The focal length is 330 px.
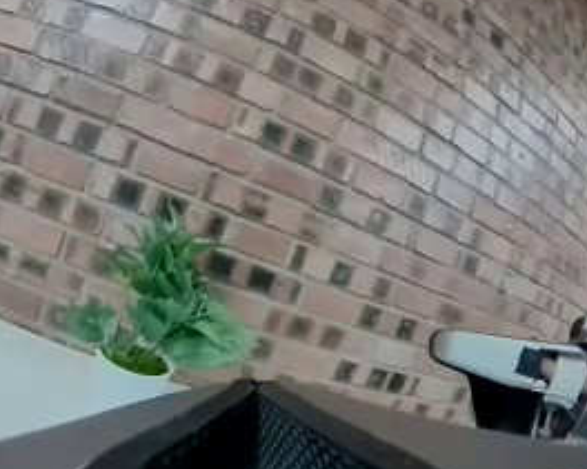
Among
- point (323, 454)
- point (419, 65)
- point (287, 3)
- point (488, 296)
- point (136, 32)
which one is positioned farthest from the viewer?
point (488, 296)

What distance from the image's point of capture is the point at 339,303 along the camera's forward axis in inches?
24.96

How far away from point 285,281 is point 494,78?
2.261 ft

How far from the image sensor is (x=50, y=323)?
0.467 m

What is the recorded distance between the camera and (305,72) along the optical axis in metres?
0.567

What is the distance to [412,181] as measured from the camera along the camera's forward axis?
65.9 centimetres

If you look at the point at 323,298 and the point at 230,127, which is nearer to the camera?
the point at 230,127

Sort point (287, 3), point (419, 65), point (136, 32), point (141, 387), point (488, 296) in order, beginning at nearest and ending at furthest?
point (141, 387)
point (136, 32)
point (287, 3)
point (419, 65)
point (488, 296)

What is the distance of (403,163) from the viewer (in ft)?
2.127

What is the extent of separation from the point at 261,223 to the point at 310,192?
0.341 ft

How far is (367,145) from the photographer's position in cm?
62.0

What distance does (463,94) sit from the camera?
687mm

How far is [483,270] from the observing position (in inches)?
29.53

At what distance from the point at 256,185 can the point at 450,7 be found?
623 millimetres

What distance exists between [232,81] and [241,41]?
0.077 m

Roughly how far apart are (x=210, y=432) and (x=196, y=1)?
63.3 cm

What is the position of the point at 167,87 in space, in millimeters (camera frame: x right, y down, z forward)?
(-202, -242, 495)

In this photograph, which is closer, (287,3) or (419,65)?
(287,3)

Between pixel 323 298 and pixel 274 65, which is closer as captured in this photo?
pixel 274 65

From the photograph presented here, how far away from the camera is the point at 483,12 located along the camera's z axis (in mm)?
696

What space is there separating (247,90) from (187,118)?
11.5cm

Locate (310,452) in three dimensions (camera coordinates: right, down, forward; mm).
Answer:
(5, 57, 79)

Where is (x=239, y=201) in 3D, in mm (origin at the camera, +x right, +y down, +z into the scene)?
(-91, -56, 553)
